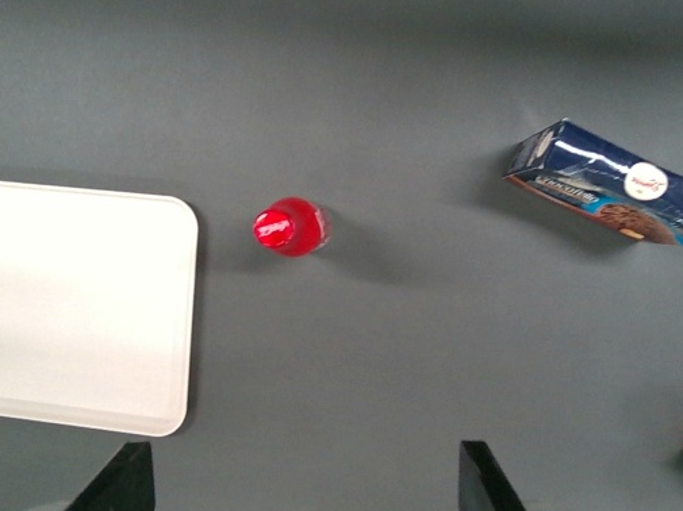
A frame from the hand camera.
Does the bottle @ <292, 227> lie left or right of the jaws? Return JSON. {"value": "left"}
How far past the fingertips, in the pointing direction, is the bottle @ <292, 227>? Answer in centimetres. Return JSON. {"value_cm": 23.6}
